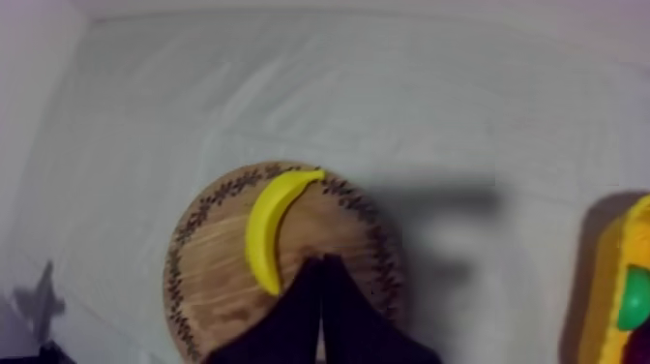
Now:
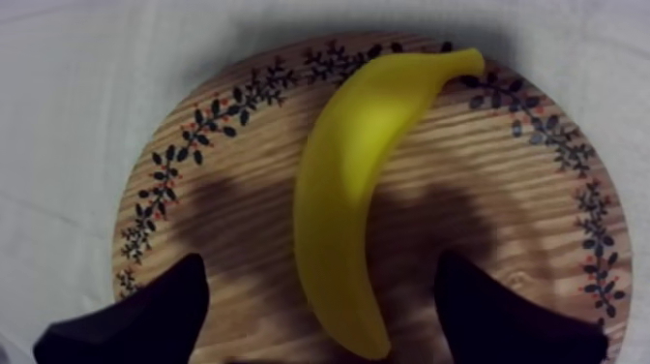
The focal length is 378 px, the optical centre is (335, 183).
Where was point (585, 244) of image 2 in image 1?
[373, 256]
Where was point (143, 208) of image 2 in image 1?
[191, 221]
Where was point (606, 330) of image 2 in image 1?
[391, 306]
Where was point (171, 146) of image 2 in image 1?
[209, 196]
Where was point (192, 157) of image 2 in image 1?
[217, 202]
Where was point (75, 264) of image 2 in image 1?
[147, 247]
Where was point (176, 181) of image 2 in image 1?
[208, 211]
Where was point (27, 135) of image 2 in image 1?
[134, 180]
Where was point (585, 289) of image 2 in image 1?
[375, 279]
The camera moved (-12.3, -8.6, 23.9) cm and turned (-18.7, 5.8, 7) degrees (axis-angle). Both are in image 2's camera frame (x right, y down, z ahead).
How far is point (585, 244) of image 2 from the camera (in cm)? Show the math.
Match in image 1: (373, 256)
Lens distortion: too large to triangulate
Depth: about 15.5 cm
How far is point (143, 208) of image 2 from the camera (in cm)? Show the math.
Match in image 1: (191, 221)
Lens distortion: too large to triangulate
Depth: about 19.2 cm
